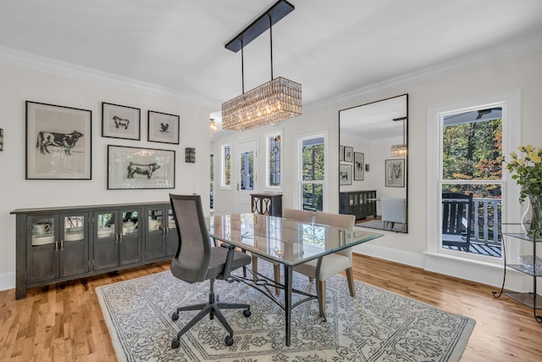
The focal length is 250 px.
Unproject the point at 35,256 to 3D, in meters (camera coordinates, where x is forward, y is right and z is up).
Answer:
(2.70, -2.50, -0.80)

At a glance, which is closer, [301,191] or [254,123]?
[254,123]

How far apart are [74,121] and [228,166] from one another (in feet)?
12.9

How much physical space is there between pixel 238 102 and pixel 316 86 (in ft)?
5.84

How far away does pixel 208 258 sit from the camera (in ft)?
6.13

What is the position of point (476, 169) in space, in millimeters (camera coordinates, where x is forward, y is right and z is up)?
(3061, 2470, 132)

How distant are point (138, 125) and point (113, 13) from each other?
67.4 inches

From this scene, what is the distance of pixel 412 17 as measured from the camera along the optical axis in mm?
2211

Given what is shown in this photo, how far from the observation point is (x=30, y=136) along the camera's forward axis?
114 inches

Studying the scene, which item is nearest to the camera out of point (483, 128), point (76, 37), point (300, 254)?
point (300, 254)

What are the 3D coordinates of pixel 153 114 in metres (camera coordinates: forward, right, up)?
(3.77, -1.74, 0.98)

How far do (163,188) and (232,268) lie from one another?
229cm

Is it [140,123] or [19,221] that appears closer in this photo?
[19,221]

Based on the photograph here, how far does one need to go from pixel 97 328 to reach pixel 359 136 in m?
4.00

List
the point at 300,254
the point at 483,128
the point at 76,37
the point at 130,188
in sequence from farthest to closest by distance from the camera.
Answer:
the point at 130,188 → the point at 483,128 → the point at 76,37 → the point at 300,254

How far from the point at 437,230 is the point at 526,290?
0.97 metres

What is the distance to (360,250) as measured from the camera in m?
4.16

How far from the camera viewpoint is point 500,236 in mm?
2912

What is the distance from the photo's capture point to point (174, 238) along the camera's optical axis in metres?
3.64

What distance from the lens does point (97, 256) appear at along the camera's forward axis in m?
3.05

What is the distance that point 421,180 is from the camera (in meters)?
3.42

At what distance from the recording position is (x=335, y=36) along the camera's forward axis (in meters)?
2.50

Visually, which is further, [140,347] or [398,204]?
[398,204]
